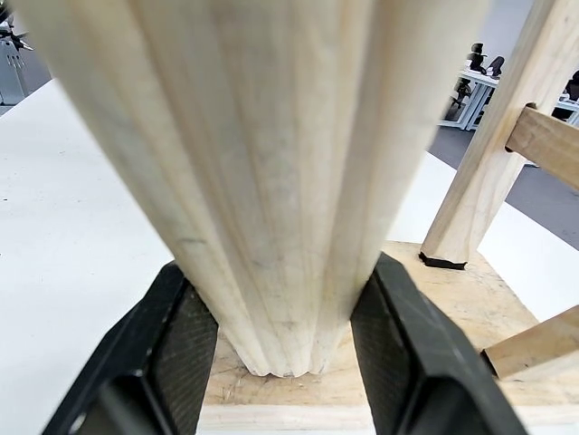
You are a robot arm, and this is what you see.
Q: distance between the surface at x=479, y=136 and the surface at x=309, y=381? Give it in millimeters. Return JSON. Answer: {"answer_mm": 194}
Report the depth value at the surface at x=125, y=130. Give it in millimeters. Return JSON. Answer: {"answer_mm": 43}
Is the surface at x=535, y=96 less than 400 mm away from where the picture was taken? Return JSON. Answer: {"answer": true}
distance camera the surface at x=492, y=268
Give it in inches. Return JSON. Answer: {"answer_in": 9.5}
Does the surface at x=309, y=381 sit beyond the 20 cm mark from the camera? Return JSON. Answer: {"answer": false}
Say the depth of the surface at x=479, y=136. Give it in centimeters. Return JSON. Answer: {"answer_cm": 19.1}
